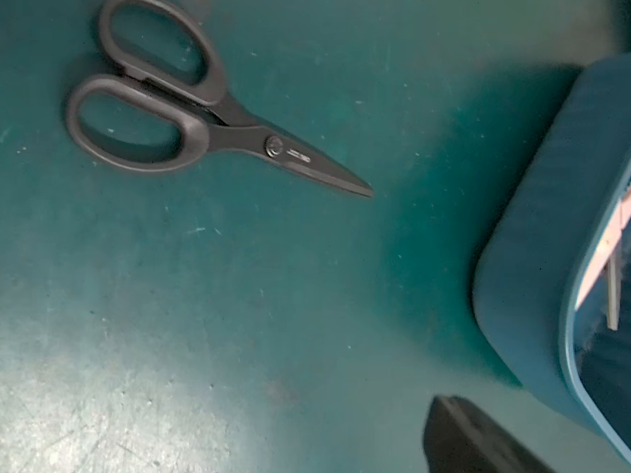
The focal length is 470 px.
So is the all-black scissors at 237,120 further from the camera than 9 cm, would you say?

Yep

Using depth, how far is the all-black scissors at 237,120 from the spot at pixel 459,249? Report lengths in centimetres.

The distance is about 17.9 cm.

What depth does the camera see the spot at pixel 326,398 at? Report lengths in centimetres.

Depth: 28.4 cm.

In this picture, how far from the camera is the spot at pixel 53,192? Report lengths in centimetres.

Around 17.5 cm.

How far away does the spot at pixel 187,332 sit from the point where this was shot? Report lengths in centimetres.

22.4 cm or so.

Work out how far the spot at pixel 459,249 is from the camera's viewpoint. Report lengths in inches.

Close to 13.2 in.

